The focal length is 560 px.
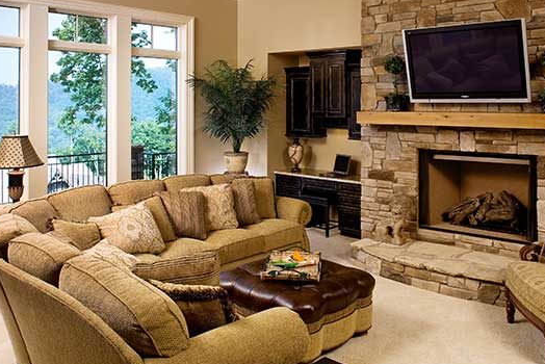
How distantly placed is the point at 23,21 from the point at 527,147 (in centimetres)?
511

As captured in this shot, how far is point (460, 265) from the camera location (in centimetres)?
496

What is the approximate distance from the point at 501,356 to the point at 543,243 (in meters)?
1.10

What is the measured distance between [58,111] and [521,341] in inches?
198

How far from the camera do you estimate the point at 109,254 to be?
3030 mm

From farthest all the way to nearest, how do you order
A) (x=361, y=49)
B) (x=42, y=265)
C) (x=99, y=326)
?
(x=361, y=49) > (x=42, y=265) > (x=99, y=326)

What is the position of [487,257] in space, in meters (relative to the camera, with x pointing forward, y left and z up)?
(5.24, -2.03, -0.71)

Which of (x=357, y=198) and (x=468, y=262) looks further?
(x=357, y=198)

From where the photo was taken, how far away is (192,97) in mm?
7354

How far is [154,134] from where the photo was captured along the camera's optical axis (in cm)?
715

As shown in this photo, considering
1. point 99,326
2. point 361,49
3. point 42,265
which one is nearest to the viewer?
point 99,326

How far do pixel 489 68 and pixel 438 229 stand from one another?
68.9 inches

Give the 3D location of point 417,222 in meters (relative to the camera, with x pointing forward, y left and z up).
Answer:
(6.00, -1.56, -0.43)

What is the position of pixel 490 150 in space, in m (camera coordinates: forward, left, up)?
(5.36, -2.10, 0.31)

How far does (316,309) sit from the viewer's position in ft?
11.1

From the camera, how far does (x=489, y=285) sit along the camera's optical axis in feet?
15.3

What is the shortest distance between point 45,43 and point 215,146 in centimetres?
264

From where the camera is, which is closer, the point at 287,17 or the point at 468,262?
the point at 468,262

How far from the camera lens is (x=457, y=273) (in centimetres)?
482

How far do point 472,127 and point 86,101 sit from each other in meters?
4.20

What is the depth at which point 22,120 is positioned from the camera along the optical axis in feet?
19.1

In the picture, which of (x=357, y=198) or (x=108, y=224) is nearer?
(x=108, y=224)

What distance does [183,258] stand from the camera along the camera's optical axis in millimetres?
2641
